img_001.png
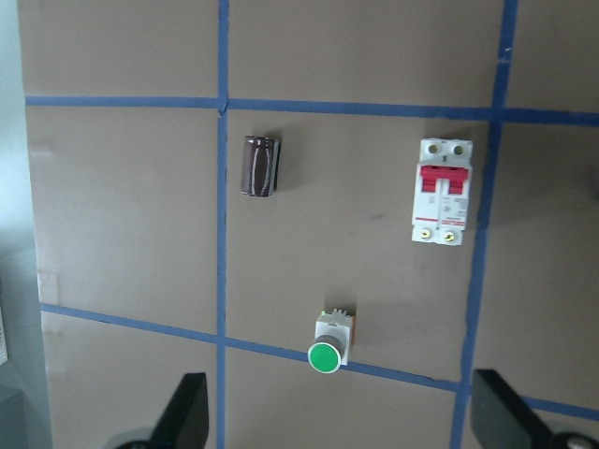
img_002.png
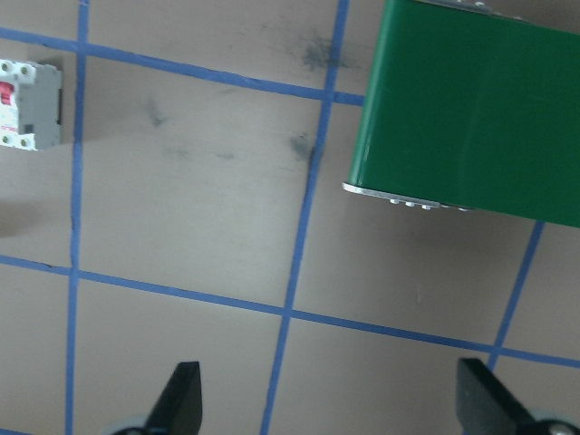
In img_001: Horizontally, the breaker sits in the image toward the right.
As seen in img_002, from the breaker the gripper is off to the right.
